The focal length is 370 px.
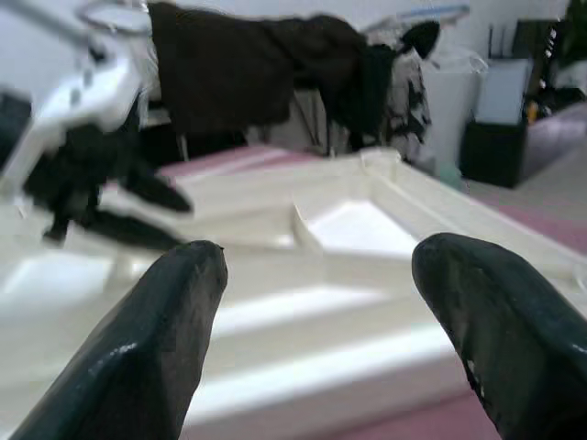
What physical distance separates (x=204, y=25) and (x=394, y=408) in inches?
32.84

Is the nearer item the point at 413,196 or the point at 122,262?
the point at 122,262

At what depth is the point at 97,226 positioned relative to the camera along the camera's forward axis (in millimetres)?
225

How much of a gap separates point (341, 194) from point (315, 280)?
16.4cm

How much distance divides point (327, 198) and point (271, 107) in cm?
54.4

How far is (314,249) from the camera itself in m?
0.306

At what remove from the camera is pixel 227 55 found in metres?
0.825

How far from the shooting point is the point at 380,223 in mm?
360

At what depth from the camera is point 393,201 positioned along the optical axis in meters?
0.391

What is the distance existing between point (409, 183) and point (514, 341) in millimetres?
359

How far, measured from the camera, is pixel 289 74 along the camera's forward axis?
881 millimetres

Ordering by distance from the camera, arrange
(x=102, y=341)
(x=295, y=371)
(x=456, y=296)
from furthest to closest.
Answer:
(x=295, y=371)
(x=456, y=296)
(x=102, y=341)

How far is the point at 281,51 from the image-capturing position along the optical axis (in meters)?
0.863

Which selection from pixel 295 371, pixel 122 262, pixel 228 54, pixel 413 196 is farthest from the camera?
pixel 228 54

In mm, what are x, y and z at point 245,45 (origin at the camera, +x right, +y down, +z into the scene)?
(-113, -378, 833)

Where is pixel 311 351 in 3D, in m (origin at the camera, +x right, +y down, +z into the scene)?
(0.009, 0.080, 0.209)

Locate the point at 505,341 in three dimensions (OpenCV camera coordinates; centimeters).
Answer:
(3.7, 2.3, 6.5)

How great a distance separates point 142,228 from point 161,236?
0.015 metres

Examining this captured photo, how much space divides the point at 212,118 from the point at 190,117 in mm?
49

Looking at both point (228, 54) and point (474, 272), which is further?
point (228, 54)

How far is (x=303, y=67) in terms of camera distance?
907 millimetres

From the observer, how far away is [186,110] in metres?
0.823

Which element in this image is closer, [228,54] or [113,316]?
[113,316]
